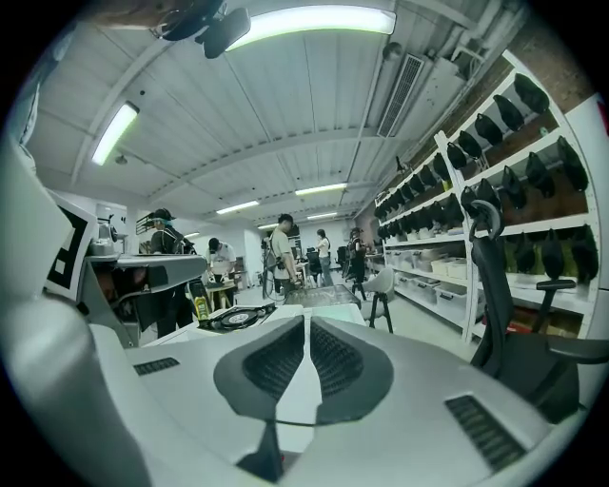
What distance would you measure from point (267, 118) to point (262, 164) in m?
1.118

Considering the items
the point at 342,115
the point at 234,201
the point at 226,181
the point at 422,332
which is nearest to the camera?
the point at 422,332

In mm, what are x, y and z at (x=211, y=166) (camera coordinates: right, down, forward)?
(-1798, -1466, 2249)

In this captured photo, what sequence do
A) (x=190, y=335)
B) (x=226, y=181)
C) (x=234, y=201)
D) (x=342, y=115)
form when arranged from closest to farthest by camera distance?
(x=190, y=335) → (x=342, y=115) → (x=226, y=181) → (x=234, y=201)

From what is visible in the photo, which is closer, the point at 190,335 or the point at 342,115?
the point at 190,335

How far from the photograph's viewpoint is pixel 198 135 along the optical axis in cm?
154.9

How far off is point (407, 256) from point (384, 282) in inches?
41.17

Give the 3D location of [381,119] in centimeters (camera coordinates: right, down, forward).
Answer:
(123.3, -203.5, 173.3)

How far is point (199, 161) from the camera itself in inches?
82.82

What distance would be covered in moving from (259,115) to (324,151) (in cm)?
148.2

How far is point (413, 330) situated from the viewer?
4.356ft

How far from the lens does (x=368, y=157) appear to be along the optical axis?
2.850 metres

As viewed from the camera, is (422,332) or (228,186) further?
(228,186)

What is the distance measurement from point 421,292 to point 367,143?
2.829 meters

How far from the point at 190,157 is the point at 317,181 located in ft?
10.102

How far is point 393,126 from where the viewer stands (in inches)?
60.33

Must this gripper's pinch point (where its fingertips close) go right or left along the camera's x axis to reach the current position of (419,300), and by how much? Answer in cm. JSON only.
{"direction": "right", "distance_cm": 169.6}

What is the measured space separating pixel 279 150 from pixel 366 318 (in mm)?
2648

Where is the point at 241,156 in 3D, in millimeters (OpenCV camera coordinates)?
(-1145, -1546, 2178)

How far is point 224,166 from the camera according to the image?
2225 mm

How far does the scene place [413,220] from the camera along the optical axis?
1.696 meters

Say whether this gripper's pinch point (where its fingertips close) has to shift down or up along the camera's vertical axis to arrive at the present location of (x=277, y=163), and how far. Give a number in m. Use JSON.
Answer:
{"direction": "up", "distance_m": 1.744}

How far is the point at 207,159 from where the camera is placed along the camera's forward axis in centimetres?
213.6

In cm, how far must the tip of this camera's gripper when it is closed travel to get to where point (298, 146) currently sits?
257.4

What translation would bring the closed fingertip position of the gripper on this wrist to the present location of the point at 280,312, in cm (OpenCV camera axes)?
(-9.1, 21.3, 40.8)

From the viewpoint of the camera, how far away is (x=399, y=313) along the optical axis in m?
1.814

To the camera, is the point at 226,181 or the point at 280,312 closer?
the point at 280,312
